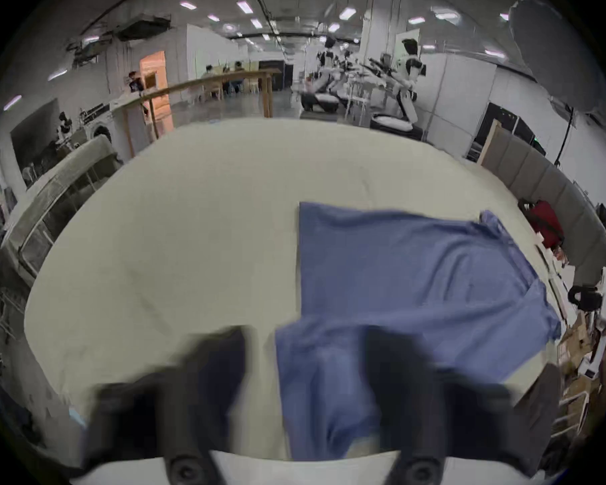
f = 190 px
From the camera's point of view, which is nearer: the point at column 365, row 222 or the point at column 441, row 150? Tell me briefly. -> It's the point at column 365, row 222.
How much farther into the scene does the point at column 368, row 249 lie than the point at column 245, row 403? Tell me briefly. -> Roughly 13.8cm farther from the camera.
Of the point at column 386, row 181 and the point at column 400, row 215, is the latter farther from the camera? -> no
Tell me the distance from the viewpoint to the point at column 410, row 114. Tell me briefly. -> The camera is 187.2cm from the point at column 410, row 114.
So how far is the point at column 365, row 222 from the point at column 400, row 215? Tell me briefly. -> The distance is about 8.4cm.
